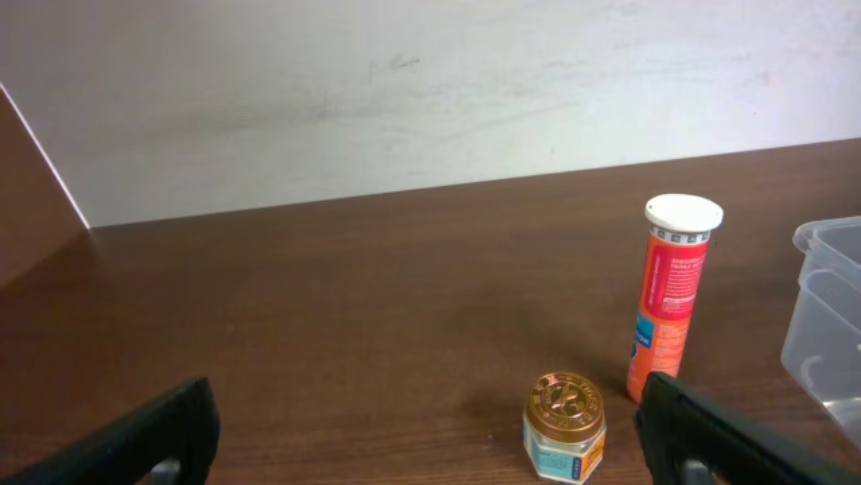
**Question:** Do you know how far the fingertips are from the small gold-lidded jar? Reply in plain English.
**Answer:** approx 15.3 cm

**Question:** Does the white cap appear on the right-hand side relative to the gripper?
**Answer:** Yep.

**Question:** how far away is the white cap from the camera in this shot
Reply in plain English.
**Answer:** Estimated at 21.9 cm.

